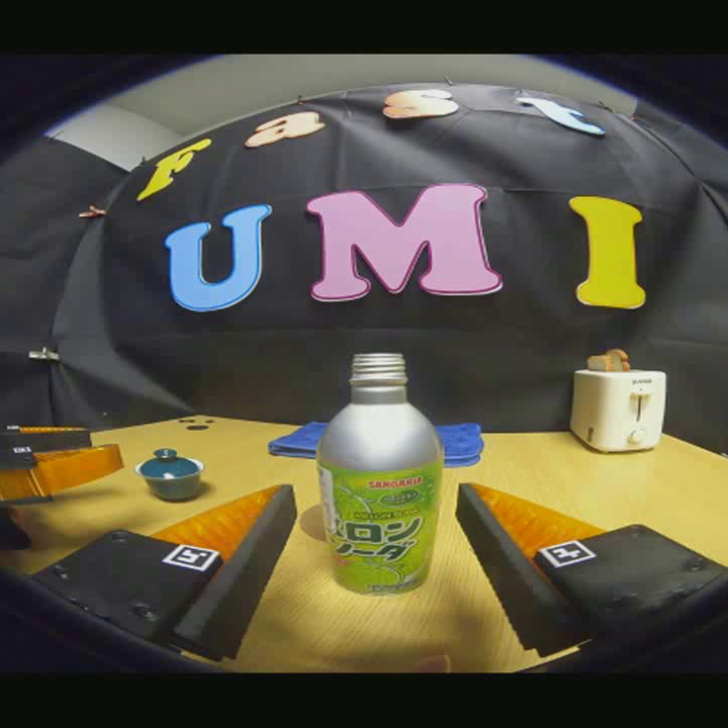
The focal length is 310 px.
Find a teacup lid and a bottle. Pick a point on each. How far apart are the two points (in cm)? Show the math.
Teacup lid: pixel (166, 461), depth ~ 30.1 cm
Bottle: pixel (377, 446), depth ~ 14.8 cm
Gap in the image plane ~ 26.7 cm
Depth gap = 30.1 - 14.8 = 15.3 cm
Total distance = sqrt(gap in the image plane**2 + depth gap**2) = sqrt(26.7**2 + 15.3**2) = 30.8 cm
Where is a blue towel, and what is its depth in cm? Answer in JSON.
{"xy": [458, 436], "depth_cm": 50.8}
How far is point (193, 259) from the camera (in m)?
0.588
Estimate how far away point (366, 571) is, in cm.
15.6
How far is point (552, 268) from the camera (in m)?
0.469
